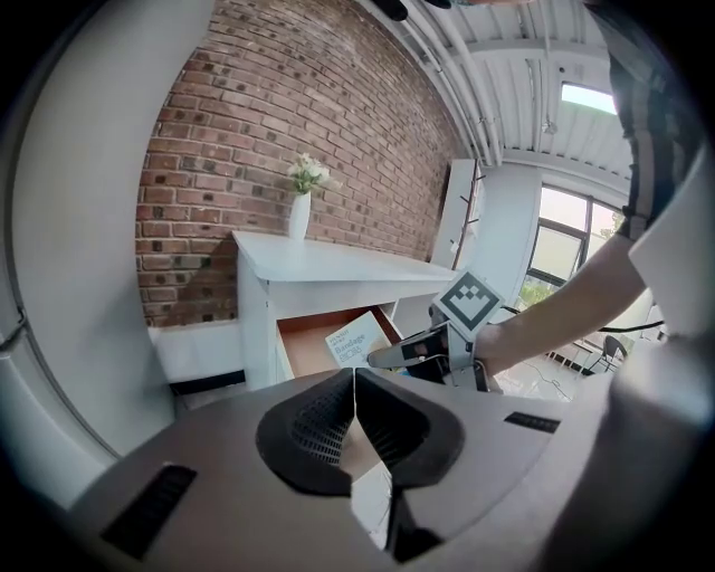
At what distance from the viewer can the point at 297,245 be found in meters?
0.49

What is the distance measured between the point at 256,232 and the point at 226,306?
0.34 m

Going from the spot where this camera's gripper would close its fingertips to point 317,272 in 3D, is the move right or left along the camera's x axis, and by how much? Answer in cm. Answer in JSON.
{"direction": "left", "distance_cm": 4.9}

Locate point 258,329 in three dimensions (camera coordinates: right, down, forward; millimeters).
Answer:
(-170, 71, 274)

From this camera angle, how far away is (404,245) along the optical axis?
1.39 meters

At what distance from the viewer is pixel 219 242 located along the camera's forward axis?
525mm

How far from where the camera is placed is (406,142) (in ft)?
3.16

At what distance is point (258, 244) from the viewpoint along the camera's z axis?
0.32m

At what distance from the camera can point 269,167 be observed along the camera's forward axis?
541 mm

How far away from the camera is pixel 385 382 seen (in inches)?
3.37

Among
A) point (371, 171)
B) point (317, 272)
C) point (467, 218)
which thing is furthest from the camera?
point (467, 218)

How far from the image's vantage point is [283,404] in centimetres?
6.4

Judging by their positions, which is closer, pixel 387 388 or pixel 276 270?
pixel 387 388

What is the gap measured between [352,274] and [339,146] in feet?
2.73

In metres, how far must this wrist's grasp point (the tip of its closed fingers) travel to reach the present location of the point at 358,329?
0.15

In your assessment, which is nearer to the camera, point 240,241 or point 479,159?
point 240,241

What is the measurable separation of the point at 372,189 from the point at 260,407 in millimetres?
1101

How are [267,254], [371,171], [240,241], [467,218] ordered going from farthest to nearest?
[467,218] > [371,171] > [240,241] > [267,254]

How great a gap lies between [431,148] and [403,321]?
1.53 m

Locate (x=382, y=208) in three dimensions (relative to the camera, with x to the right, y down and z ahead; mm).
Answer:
(185, -536, 1050)

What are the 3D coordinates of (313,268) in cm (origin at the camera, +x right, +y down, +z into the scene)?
(-4.9, -2.4, 19.5)

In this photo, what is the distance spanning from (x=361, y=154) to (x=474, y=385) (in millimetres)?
1067

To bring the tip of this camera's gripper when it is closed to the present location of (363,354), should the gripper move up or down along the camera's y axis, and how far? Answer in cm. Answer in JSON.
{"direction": "down", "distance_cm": 4.7}

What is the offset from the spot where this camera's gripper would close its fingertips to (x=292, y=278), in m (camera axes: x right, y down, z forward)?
(-0.070, -0.064, 0.052)

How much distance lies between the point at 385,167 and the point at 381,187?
140mm

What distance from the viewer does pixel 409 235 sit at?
1.38 meters
